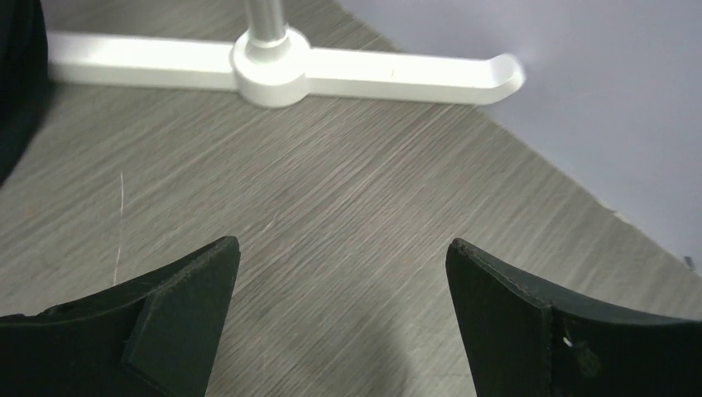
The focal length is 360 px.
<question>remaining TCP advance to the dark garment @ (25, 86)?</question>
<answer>118 mm.</answer>
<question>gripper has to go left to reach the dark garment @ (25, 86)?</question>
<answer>yes</answer>
